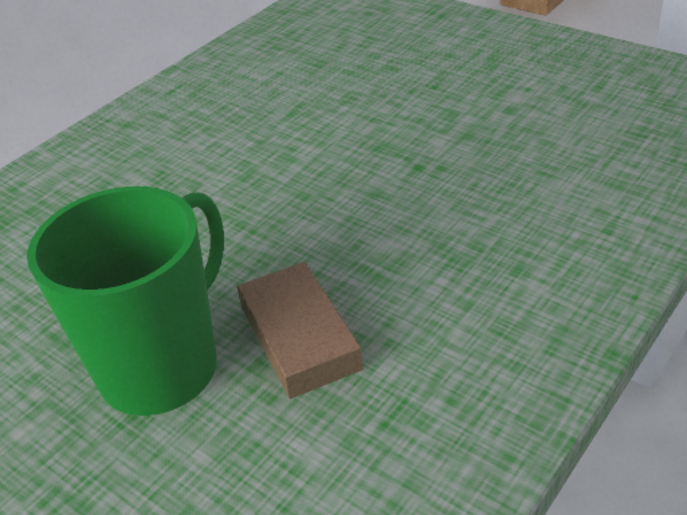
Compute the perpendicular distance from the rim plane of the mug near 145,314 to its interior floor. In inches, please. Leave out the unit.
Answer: 4.5
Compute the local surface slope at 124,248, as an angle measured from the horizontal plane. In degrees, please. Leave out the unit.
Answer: 86
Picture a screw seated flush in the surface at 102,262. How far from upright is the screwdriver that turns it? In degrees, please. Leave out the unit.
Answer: 86
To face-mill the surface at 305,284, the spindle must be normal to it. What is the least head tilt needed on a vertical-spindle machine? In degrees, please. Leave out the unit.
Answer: 0
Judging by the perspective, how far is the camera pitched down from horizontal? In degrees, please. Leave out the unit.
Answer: 42
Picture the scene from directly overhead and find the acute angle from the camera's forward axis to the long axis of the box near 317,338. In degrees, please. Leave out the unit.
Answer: 20
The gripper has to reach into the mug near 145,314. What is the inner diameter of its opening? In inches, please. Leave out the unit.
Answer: 3.5
